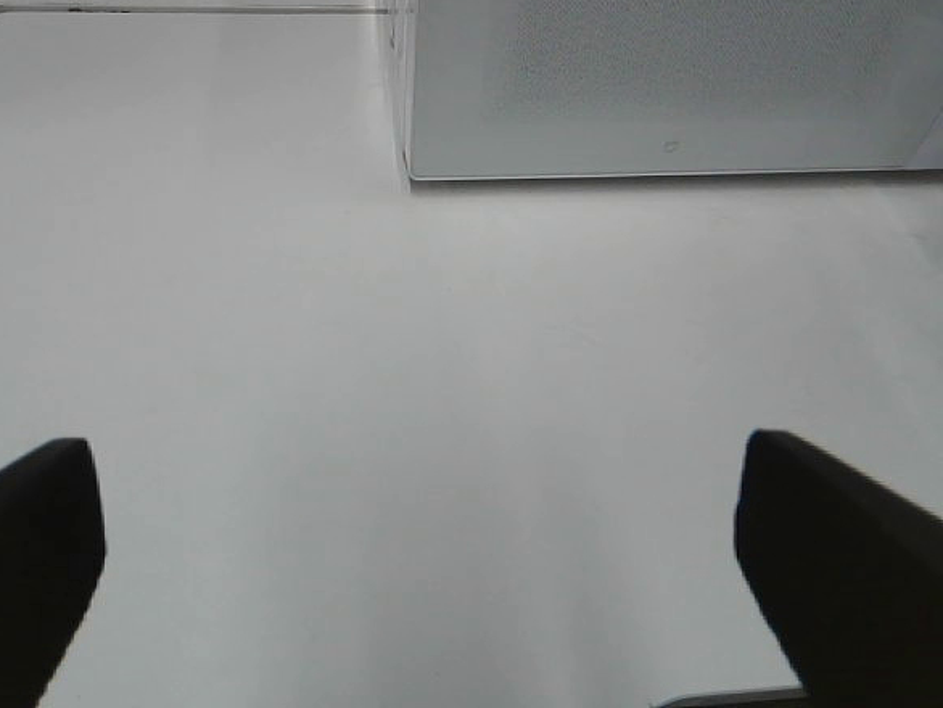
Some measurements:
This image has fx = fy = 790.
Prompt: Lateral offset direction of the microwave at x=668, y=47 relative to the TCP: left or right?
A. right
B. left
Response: A

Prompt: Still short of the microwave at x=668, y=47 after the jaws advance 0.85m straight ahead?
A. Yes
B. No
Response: B

